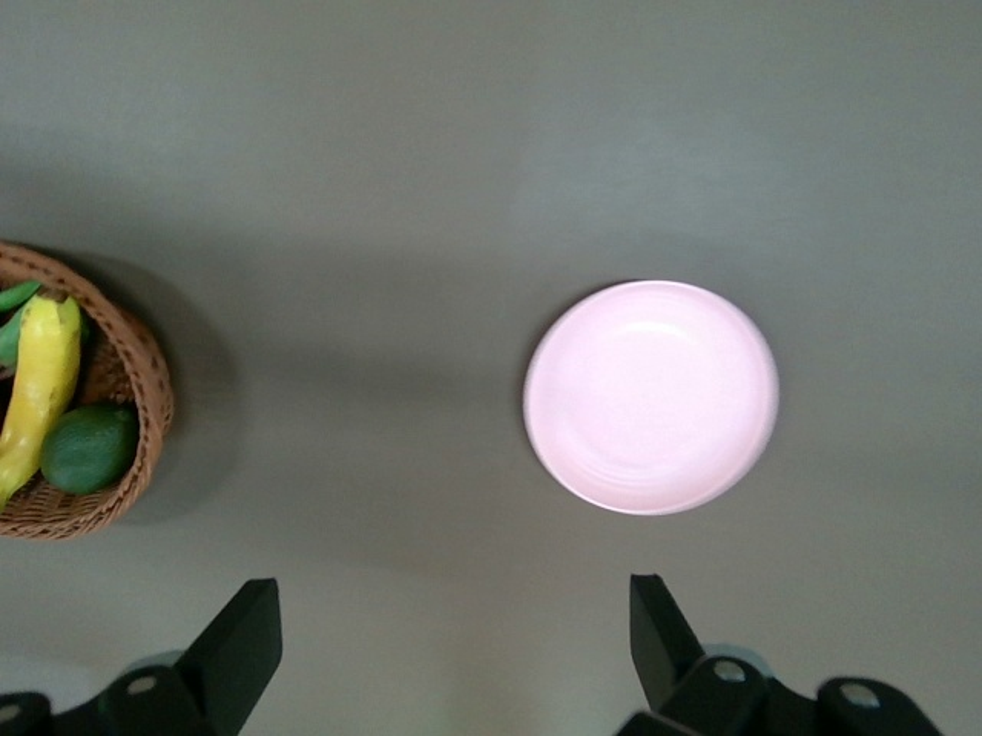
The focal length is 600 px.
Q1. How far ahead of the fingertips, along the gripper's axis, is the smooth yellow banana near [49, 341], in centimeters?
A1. 27.9 centimeters.

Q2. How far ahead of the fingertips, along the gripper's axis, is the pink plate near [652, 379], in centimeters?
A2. 33.0 centimeters.

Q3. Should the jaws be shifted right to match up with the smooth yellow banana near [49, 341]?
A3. No.

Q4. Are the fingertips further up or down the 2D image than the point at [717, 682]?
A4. Up.

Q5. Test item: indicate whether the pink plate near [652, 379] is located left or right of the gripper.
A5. Right.

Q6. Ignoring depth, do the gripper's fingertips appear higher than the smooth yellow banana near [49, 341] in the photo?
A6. No.

